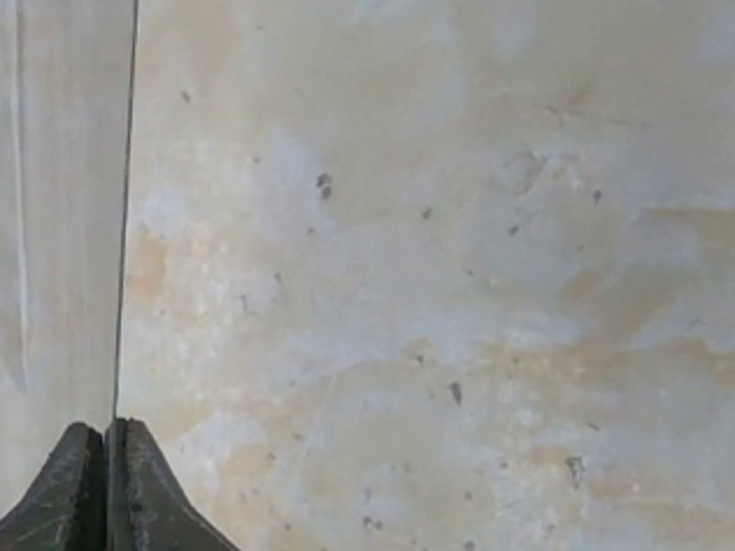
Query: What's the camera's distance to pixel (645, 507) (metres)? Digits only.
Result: 0.229
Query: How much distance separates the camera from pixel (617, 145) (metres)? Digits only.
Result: 0.221
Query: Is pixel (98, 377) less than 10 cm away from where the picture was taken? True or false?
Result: False
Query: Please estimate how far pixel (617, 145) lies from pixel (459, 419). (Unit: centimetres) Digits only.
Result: 6.9
